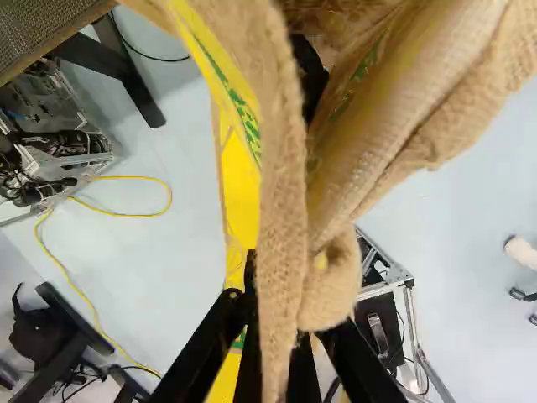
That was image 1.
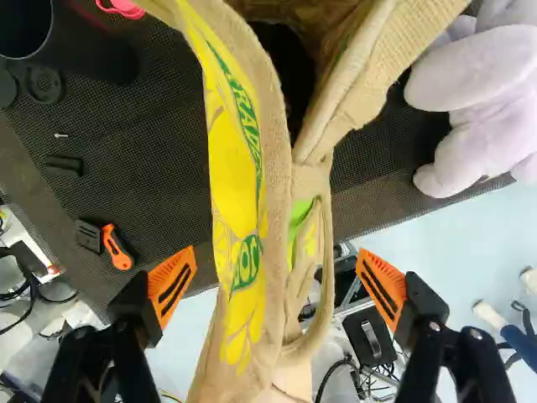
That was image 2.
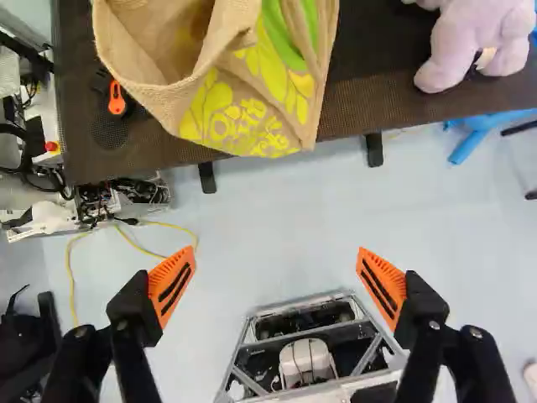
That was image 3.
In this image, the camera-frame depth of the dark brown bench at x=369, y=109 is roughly 0.412 metres.
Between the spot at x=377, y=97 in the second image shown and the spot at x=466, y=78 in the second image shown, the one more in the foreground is the spot at x=377, y=97 in the second image shown.
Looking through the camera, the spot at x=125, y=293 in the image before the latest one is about 0.115 metres away.
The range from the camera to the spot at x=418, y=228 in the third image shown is 1.014 metres.
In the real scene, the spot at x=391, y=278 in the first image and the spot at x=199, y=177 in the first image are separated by 0.839 metres, point to point.
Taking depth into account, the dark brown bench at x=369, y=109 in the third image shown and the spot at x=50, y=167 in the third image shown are 0.950 metres apart.
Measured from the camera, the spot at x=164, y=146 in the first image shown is 0.878 metres away.
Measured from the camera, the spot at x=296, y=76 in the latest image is 0.339 metres away.
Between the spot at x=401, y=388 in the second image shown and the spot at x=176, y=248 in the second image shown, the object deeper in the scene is the spot at x=176, y=248 in the second image shown.
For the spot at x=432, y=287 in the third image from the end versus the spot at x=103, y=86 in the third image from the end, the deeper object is the spot at x=432, y=287 in the third image from the end.
